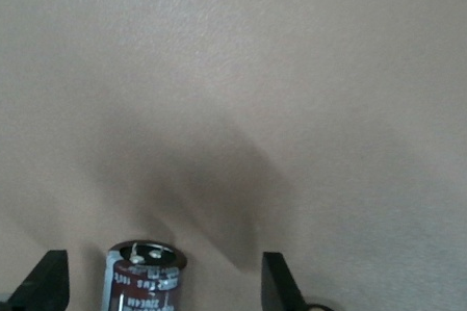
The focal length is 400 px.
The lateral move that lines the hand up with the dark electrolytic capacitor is 0.5 cm to the left.
